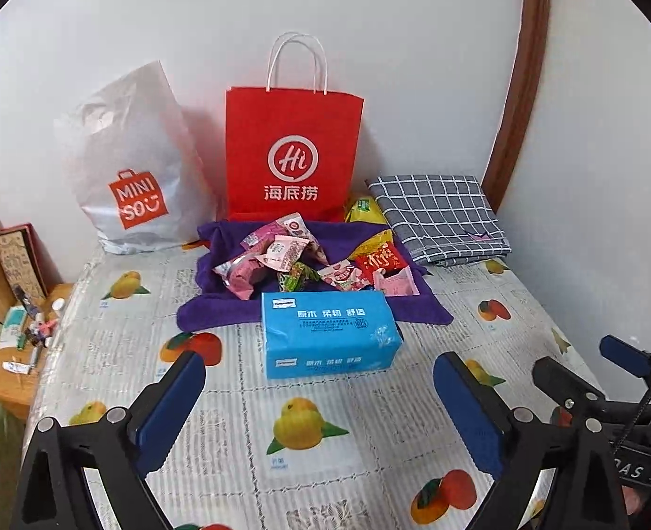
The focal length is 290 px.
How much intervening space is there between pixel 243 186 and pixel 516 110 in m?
0.712

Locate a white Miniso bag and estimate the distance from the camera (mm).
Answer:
(137,172), 363 mm

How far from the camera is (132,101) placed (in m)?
0.279

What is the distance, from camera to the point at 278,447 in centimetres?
24.5

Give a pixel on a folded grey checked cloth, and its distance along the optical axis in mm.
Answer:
(442, 214), 621 mm

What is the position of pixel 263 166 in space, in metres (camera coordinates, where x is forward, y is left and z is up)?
(0.463, 0.104, 0.167)

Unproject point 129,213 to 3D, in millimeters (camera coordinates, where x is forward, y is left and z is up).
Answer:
(400, 329, 89)

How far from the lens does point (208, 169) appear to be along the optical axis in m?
0.536

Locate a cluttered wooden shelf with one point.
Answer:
[19,360]

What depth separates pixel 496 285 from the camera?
52.3 cm

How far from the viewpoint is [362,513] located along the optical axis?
0.197 meters

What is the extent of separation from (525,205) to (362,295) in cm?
60.5

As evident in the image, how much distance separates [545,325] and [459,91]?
0.552m

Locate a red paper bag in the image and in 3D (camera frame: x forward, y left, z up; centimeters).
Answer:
(294, 153), at (46.0, 5.2, 18.7)

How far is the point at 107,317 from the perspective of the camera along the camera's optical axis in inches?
12.98

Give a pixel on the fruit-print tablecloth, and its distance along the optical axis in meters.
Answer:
(306, 454), 0.242 meters

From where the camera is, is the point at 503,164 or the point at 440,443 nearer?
the point at 440,443

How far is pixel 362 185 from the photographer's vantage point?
657 mm

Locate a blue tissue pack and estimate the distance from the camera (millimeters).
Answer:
[329,334], 304 millimeters

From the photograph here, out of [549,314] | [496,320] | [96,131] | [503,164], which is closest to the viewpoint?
[96,131]

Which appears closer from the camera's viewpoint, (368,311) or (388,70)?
(368,311)

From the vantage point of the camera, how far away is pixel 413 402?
30.8cm

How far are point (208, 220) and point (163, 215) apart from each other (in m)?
0.093
